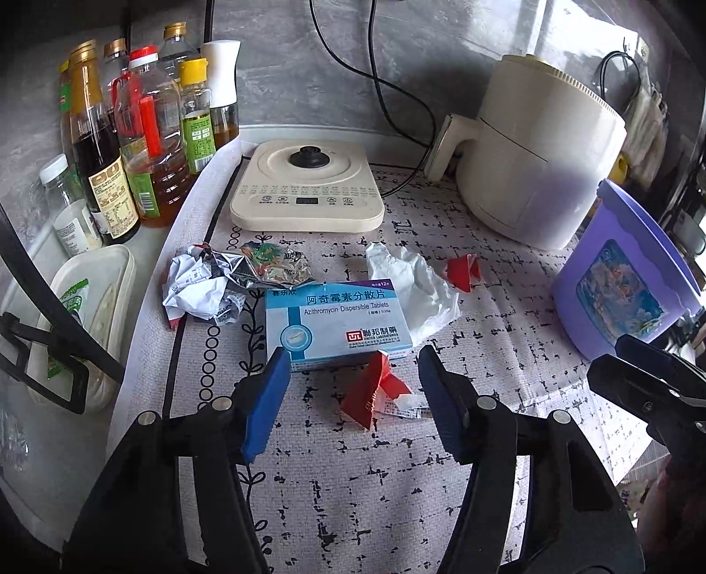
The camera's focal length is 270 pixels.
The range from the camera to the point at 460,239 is 32.7 cm.
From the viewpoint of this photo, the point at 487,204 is 32.8 cm away.
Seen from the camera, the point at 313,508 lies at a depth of 12.6 cm.
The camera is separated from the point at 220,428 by 6.4 cm.
